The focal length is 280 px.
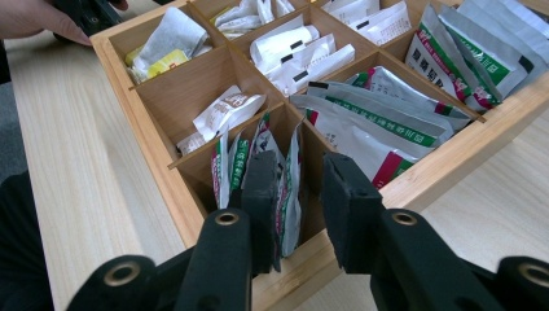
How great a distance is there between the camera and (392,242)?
0.200 ft

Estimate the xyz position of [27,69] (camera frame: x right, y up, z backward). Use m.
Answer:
(-0.281, 0.098, -0.319)

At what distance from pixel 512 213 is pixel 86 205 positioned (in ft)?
1.00

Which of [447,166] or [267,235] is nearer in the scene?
[267,235]

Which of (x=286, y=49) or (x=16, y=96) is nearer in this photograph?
(x=286, y=49)

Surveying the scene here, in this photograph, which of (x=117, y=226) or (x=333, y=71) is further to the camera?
(x=117, y=226)

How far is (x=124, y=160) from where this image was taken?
0.781ft

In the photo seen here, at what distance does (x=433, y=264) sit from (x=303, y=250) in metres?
0.06

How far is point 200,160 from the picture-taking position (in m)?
0.15

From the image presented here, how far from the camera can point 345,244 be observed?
75 mm

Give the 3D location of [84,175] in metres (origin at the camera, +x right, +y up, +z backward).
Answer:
(-0.158, -0.017, -0.233)

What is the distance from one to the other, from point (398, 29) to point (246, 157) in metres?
0.16

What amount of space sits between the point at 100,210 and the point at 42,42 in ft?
0.90

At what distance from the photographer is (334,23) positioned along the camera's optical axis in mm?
195

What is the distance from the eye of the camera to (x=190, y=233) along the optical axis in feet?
0.40

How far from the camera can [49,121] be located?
0.888 ft

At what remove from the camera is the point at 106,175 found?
231 mm

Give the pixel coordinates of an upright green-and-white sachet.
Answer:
[293, 188]
